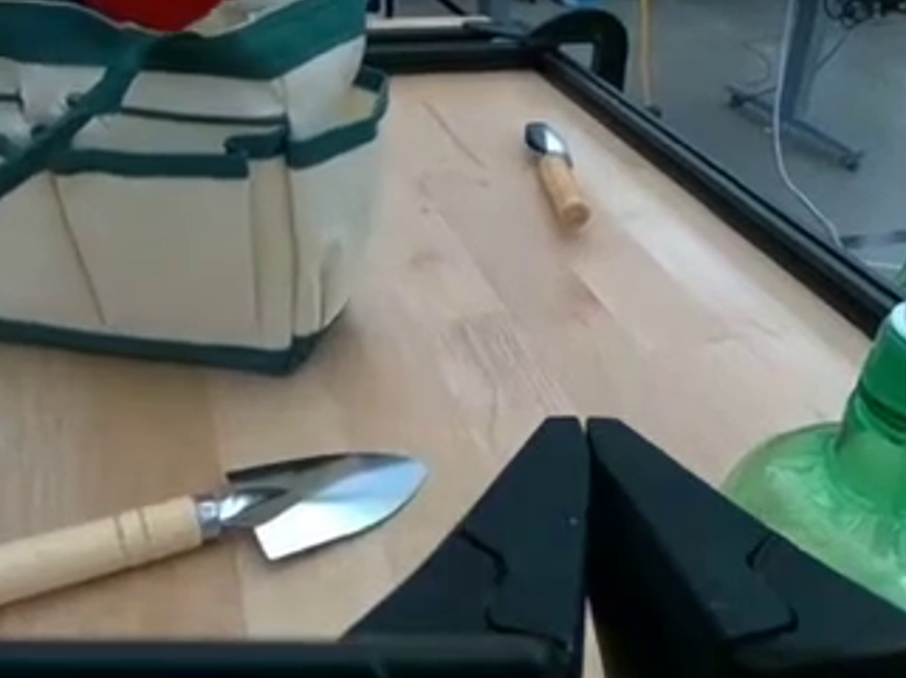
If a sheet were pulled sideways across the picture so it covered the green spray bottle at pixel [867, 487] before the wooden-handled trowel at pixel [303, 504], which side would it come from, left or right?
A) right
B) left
A
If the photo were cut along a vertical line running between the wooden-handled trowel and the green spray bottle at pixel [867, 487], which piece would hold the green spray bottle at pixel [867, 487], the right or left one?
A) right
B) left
A
